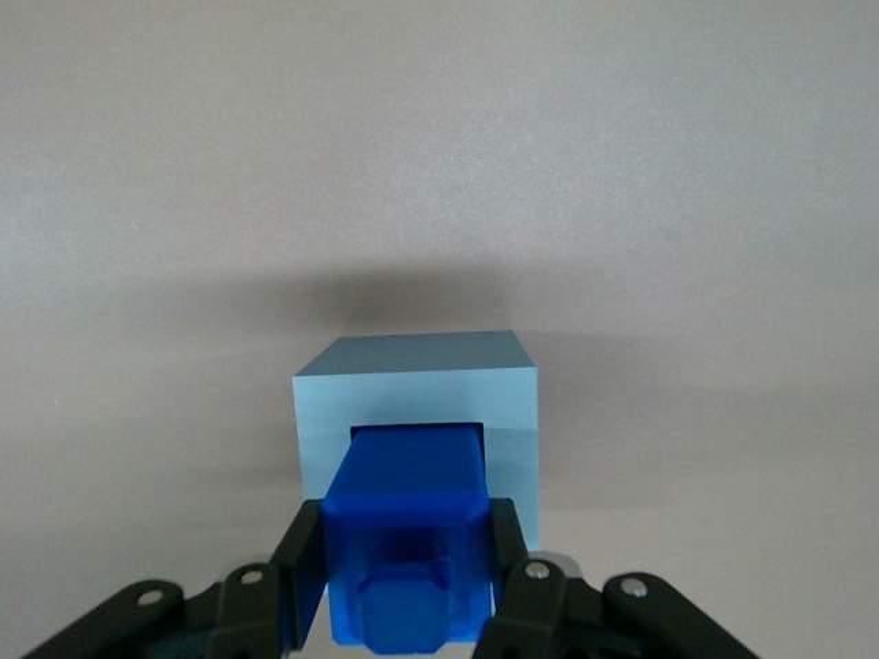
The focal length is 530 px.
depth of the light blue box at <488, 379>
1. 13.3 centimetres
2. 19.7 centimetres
2.
